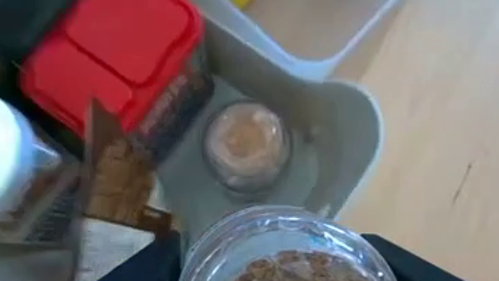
If the end effector should aim straight at the jar seen at (264, 231), what in-plane move is needed?
Answer: 0.1 inches left, then 0.8 inches up
Camera distance of the jar seen at (264, 231)?
Answer: 3.0 inches
